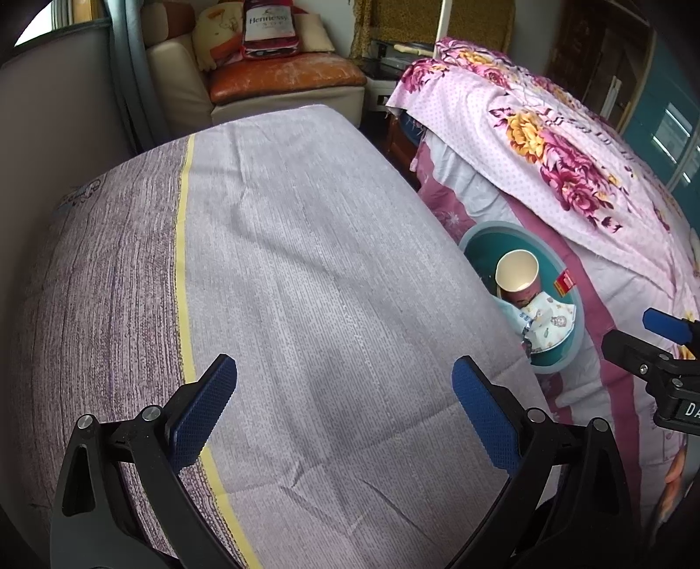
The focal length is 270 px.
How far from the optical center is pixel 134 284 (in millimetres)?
202

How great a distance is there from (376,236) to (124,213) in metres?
0.314

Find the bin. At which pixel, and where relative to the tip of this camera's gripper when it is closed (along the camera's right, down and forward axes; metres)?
[481,241], offset (0.211, -0.101, 0.235)

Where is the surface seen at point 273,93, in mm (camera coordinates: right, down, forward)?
(-263, -730, 811)

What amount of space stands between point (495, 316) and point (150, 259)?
32.6 centimetres

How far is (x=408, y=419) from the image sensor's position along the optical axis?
0.530 feet

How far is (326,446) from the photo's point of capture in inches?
5.94

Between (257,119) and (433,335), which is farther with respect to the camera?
(257,119)

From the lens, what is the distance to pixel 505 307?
0.304m

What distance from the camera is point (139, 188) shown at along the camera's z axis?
272 mm

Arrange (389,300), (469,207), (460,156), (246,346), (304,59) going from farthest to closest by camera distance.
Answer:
(304,59) → (469,207) → (460,156) → (389,300) → (246,346)

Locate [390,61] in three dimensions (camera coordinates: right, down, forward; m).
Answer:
(0.303, -1.408, 1.240)

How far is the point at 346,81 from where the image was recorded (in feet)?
2.810

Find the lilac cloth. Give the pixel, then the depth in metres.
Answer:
[306, 263], 0.223 metres

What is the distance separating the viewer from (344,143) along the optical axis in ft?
1.092

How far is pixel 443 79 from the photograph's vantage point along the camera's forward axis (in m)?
0.479

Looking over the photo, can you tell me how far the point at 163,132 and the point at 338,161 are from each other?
0.900 m

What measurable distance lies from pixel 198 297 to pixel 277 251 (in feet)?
0.257

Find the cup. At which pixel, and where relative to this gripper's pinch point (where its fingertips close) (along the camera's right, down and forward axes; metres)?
(516,272), offset (0.260, -0.055, 0.211)

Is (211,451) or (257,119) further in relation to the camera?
(257,119)
